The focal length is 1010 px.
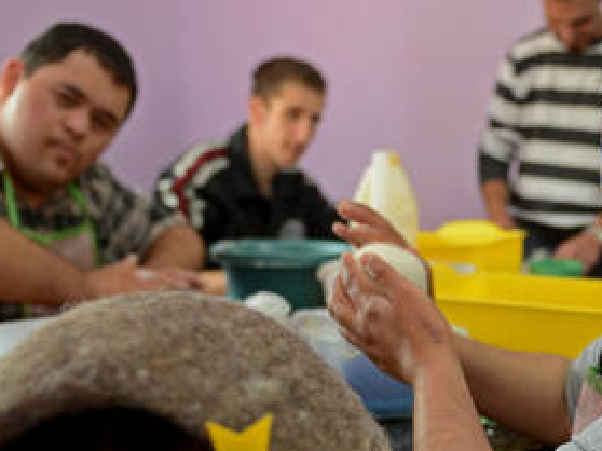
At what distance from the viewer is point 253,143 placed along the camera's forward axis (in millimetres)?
3219

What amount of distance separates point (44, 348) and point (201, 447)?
12cm

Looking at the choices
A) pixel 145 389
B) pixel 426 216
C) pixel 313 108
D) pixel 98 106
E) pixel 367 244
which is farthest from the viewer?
pixel 426 216

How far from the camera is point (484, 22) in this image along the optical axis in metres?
3.94

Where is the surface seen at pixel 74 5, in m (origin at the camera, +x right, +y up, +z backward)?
(-0.77, 0.76, -3.84)

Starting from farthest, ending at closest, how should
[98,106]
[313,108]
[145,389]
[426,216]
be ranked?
[426,216] → [313,108] → [98,106] → [145,389]

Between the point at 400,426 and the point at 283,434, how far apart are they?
2.65 ft

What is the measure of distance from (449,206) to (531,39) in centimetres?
89

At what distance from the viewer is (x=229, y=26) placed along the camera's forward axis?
445 centimetres

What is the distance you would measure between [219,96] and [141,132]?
382mm

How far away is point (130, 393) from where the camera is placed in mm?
476

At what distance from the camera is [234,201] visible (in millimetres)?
3126

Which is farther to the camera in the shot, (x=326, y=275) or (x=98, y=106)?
(x=98, y=106)

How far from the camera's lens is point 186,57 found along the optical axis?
4527 mm

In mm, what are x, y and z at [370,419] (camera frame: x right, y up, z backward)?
(38, -107, -554)

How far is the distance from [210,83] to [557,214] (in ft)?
5.94

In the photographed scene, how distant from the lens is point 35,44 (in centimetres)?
213

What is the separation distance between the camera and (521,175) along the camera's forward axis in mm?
3372

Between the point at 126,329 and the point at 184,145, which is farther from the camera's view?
the point at 184,145

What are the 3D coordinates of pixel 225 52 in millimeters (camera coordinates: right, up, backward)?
(-301, 711, -4463)

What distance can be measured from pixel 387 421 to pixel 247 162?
1.97 meters

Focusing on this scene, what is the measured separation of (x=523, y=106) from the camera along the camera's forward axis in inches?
134

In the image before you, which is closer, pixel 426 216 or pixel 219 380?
pixel 219 380
